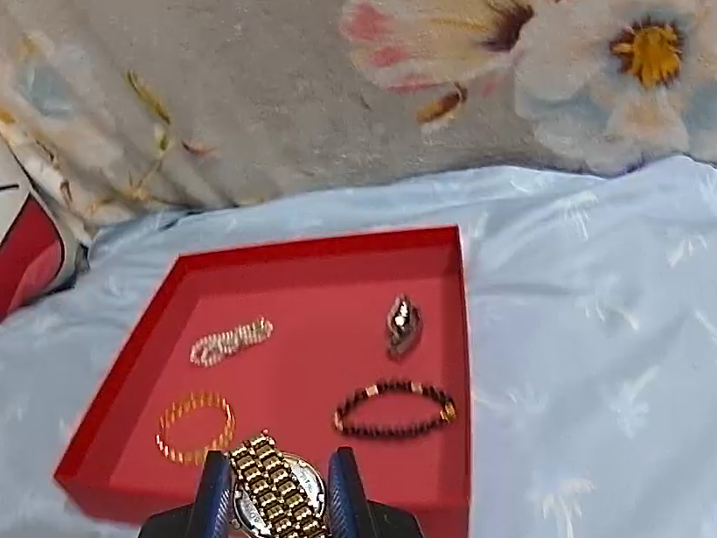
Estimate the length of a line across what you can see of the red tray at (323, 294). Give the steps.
Physical size ≈ 25.1 cm
Edges: (111, 369), (469, 388)
Size in the image = √((469 - 111)² + (388 - 369)²) = 359 px
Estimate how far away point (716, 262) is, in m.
0.311
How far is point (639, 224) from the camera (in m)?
0.360
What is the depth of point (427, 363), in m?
0.362
